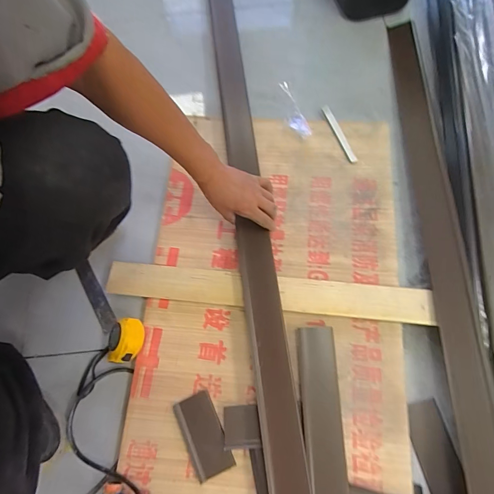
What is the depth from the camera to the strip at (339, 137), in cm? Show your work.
Edges: (323, 106), (355, 163)
Physical span across the line of sight: about 12.8 cm
Span in pixels = sqrt((355 - 323)^2 + (163 - 106)^2) = 65 px
Focal length: about 330 px
Distance = focal length * physical span / span in pixels = 330 * 12.8 / 65 = 65.0 cm
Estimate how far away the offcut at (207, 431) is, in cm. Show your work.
Edges: (188, 396), (218, 474)
Physical span across the line of sight: about 12.9 cm
Span in pixels = sqrt((218 - 188)^2 + (474 - 396)^2) = 84 px
Distance = focal length * physical span / span in pixels = 330 * 12.9 / 84 = 50.7 cm
